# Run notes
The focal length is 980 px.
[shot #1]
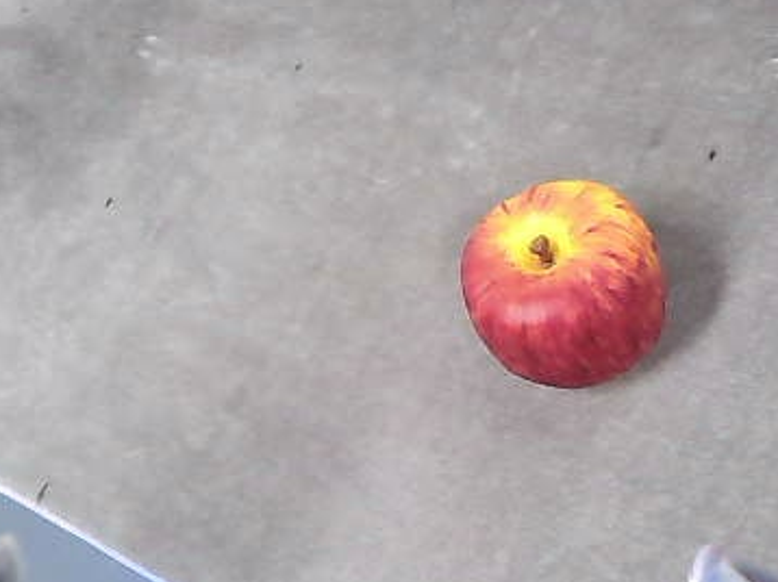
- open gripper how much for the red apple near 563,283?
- Approximately 7.1 centimeters.
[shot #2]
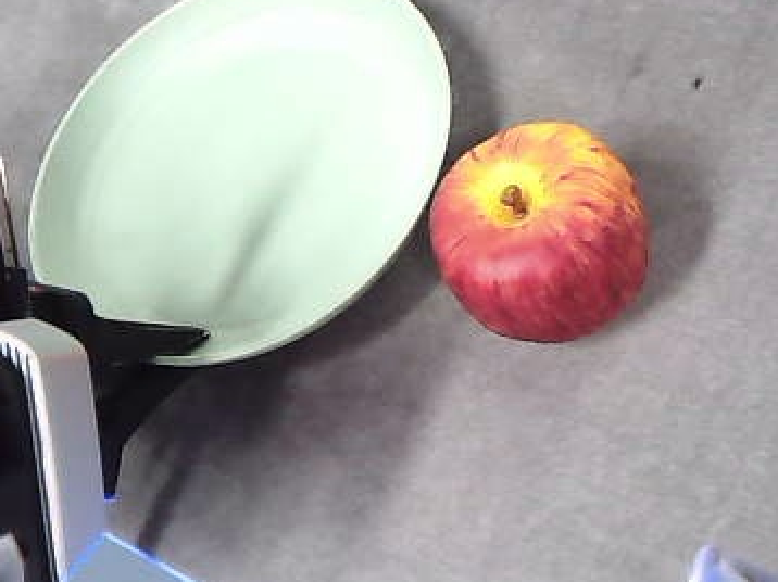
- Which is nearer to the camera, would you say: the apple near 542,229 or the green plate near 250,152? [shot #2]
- The apple.
